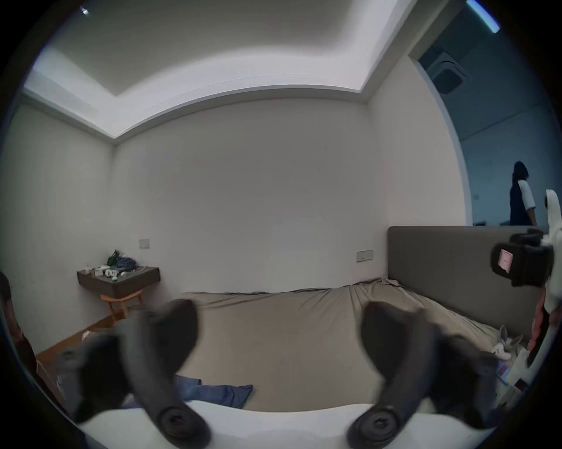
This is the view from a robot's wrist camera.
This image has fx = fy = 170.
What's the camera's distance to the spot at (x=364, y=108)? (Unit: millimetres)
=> 1376 mm
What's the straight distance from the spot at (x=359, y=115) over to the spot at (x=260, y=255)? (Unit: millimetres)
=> 1729 mm
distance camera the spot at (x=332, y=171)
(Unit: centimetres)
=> 137.8 cm
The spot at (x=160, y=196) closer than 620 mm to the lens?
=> No
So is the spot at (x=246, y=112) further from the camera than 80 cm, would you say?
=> Yes
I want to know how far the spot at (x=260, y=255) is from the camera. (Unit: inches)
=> 54.3 in
